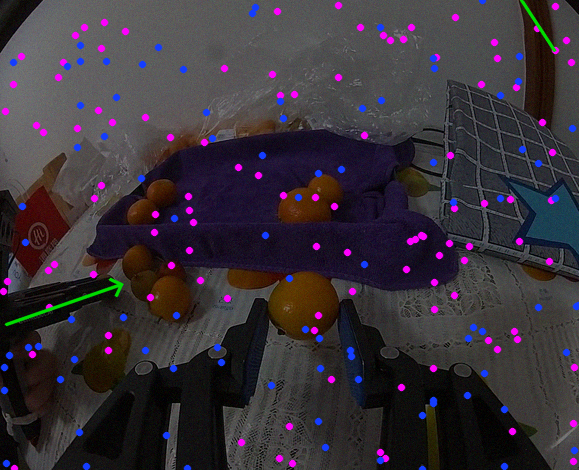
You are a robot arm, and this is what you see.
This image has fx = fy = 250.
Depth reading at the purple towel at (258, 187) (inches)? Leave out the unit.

11.2

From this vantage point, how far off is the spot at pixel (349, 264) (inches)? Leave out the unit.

6.3

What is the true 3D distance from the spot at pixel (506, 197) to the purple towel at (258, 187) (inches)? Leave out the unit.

10.6

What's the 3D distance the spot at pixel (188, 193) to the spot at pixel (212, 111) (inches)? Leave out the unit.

9.1

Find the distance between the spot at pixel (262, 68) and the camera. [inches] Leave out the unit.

15.2

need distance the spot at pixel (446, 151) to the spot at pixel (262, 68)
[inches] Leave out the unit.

13.8

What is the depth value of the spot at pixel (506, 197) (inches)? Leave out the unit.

6.6

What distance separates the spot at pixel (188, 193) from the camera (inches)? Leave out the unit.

12.4

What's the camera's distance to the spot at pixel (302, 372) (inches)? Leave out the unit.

4.9

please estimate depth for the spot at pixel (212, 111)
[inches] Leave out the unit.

17.4

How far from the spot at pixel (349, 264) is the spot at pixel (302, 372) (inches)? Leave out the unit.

3.0

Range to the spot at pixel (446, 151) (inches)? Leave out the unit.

9.3

